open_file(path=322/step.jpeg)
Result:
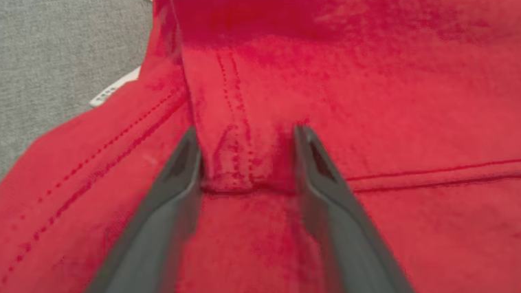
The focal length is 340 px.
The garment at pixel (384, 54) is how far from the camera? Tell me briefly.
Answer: It's 12.7 centimeters away.
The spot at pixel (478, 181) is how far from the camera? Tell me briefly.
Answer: 12.3 centimeters or so.
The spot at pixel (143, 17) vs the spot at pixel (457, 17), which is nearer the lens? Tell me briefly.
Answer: The spot at pixel (457, 17) is closest.
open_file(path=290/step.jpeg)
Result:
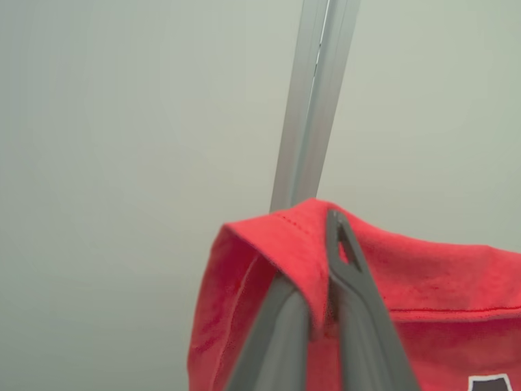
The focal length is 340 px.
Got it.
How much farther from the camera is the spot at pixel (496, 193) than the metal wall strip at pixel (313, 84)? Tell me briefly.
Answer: Roughly 13.9 centimeters farther from the camera.
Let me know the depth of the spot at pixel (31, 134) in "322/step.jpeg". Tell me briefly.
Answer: Roughly 11.2 centimeters.
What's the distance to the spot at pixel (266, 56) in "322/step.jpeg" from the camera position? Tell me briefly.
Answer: It's roughly 12.0 centimeters from the lens.
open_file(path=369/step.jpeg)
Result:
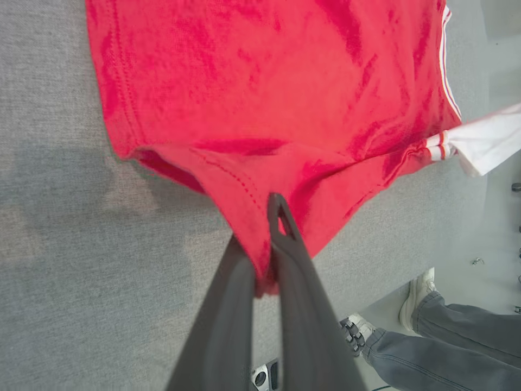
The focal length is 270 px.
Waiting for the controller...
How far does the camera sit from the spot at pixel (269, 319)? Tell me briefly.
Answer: 24.3 centimeters or so.
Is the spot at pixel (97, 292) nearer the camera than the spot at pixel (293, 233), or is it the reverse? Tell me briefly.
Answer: It looks like the spot at pixel (293, 233) is nearer.
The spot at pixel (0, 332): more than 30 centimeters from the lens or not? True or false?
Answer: false
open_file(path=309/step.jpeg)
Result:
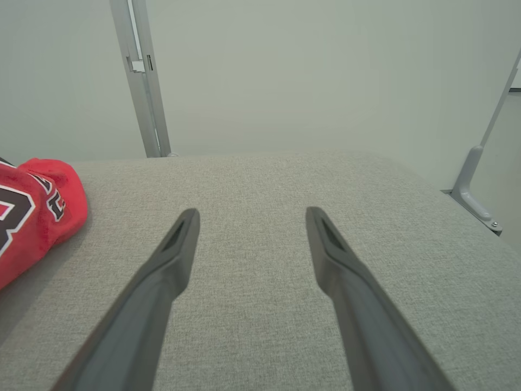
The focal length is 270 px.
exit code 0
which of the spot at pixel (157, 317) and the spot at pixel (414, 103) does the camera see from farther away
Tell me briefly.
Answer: I'd go with the spot at pixel (414, 103).
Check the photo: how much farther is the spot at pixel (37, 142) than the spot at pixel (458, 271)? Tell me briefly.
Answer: Roughly 44.0 centimeters farther from the camera.
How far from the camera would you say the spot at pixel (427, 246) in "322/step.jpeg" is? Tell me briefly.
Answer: Close to 11.3 centimeters.
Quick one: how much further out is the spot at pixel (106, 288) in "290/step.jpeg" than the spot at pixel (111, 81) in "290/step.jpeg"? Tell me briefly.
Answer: The spot at pixel (106, 288) in "290/step.jpeg" is 8.8 centimeters farther back.
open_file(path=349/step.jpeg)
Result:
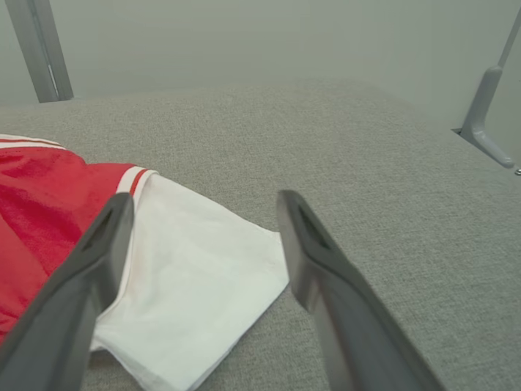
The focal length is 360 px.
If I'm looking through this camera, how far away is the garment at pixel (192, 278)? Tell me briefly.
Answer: 20.5 centimeters.
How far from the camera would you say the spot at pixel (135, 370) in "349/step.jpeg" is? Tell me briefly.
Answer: It's 15.9 centimeters away.
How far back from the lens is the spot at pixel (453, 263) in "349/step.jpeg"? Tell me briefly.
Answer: It's roughly 24.5 centimeters from the lens.
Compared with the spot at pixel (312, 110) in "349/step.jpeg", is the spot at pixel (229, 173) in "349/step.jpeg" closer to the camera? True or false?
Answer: true
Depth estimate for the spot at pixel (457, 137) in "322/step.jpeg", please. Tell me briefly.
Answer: Somewhere near 12.5 centimeters.
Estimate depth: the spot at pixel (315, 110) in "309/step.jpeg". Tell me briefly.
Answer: 75.0 centimeters from the camera.
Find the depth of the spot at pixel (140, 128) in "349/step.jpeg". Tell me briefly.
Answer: Close to 34.3 centimeters.
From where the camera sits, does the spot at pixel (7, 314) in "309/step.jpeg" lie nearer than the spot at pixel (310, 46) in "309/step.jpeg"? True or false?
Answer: true
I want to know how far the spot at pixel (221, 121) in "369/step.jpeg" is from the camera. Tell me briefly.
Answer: Looks like 18.3 centimeters.
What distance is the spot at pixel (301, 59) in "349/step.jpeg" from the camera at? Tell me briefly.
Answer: I'd say 77.2 centimeters.
